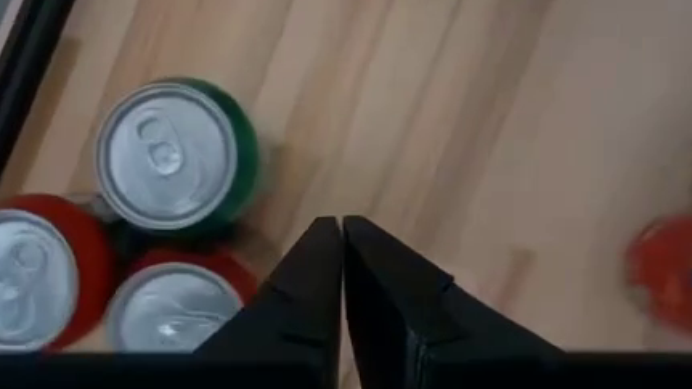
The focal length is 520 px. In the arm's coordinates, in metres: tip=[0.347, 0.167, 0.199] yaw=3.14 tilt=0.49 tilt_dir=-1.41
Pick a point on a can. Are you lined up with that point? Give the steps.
Can: pixel (177, 148)
Where the gripper would land: (334, 228)
Offset right in the image: about -0.057 m
Offset up in the image: about 0.031 m
Image right, in the arm's axes = (cos(yaw), sin(yaw)) = (cos(3.14), sin(3.14)) = (-1.000, 0.002)
Image up, in the arm's axes = (-sin(yaw), cos(yaw)) = (-0.002, -1.000)
Move = offset right * image right + offset up * image up = -0.057 * (-1.000, 0.002) + 0.031 * (-0.002, -1.000) = (0.057, -0.031) m
Target = tip + move = (0.347, 0.167) + (0.057, -0.031) = (0.404, 0.136) m
Distance to move = sqrt(0.057^2 + (-0.031)^2) = 0.065 m
Lined up (within 0.02 m)? 0.065 >= 0.02, so no
